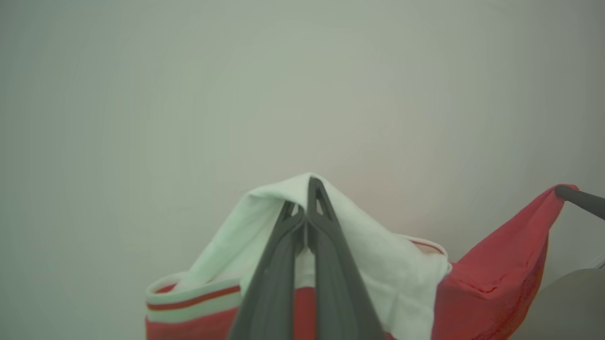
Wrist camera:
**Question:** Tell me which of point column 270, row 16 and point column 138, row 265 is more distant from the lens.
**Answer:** Point column 270, row 16.

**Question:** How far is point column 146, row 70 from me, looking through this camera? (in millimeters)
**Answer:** 242 mm.

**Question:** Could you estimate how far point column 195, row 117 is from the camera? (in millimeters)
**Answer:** 235 mm.

